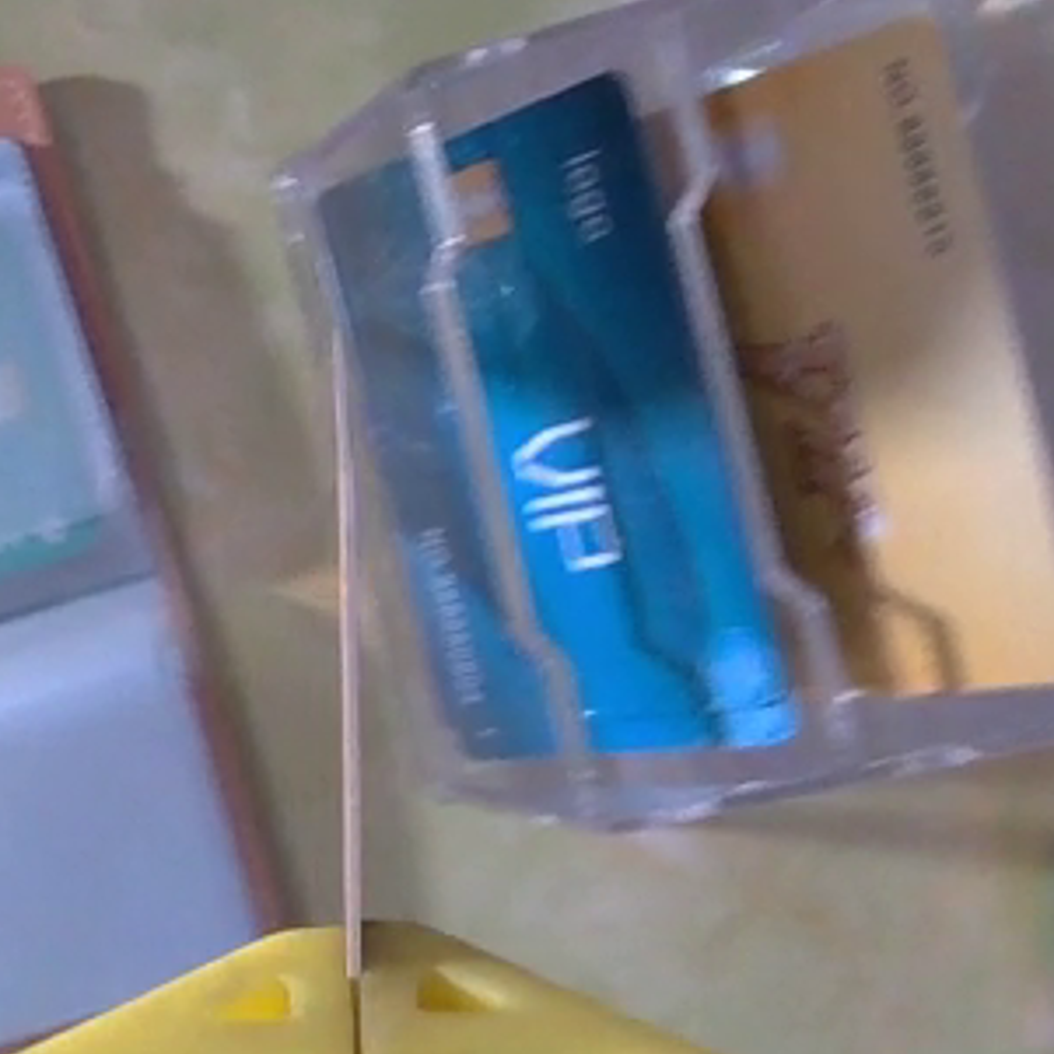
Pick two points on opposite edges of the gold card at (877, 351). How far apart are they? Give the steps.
Physical size ≈ 8.4 cm
Endpoints: (804, 56), (962, 688)
Size in the image = √((962 − 804)² + (688 − 56)²) = 651 px
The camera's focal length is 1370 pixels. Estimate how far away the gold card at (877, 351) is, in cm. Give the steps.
Depth = focal length × physical size / size in the image = 1370 × 8.4 / 651 = 17.7 cm
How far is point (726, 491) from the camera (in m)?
0.177
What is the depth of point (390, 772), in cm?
22.0
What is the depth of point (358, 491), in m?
0.221
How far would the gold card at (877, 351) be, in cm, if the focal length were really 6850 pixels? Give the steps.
Depth = focal length × physical size / size in the image = 6850 × 8.4 / 651 = 88.4 cm
